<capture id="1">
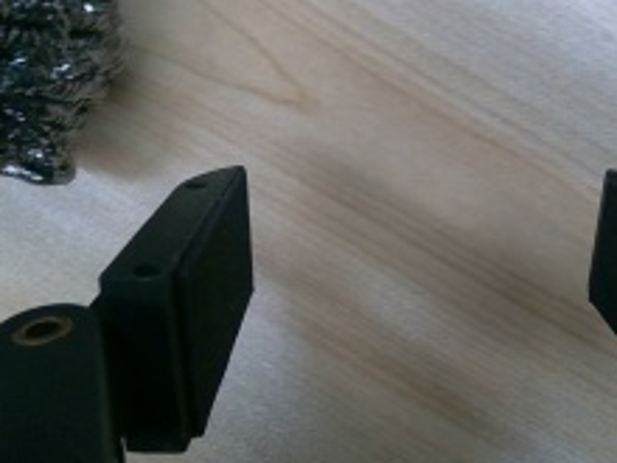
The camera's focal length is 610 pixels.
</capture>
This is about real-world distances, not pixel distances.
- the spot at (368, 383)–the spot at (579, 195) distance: 2.2in
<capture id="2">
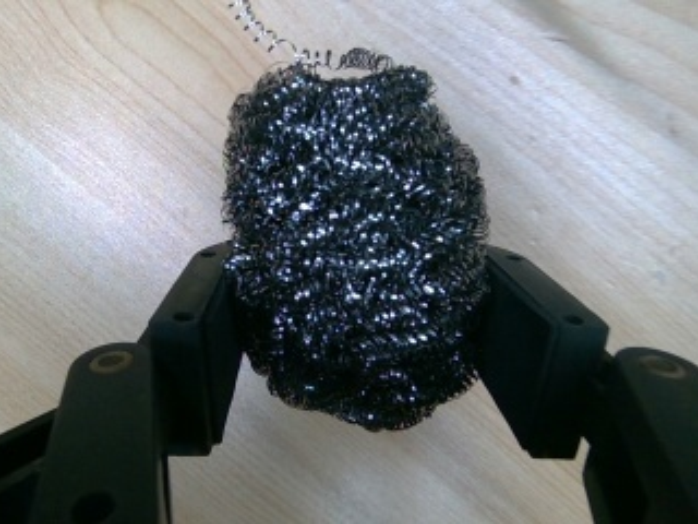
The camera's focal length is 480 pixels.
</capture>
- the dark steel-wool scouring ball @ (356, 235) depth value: 2.7in
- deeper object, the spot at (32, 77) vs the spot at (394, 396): the spot at (32, 77)
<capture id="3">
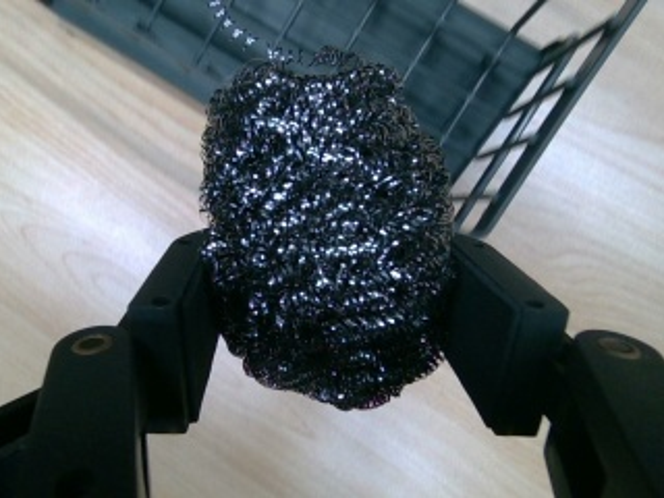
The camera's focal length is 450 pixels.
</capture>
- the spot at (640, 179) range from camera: 9.4in
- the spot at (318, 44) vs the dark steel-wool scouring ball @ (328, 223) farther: the spot at (318, 44)
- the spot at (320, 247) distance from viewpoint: 2.7in
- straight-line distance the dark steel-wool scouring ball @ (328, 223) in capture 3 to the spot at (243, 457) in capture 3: 8.9in
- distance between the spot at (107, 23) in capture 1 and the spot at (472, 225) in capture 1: 3.0in
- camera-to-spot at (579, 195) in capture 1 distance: 4.5in
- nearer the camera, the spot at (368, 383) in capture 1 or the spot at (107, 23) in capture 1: the spot at (107, 23) in capture 1
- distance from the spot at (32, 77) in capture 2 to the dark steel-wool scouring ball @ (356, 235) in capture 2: 5.1in
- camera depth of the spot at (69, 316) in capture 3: 9.7in
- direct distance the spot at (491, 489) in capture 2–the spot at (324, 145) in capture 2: 5.2in
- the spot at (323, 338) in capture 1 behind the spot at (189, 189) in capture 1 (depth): 1.3in
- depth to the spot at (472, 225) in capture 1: 4.7in
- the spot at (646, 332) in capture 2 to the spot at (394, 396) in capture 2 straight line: 4.3in
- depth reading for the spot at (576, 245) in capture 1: 4.6in
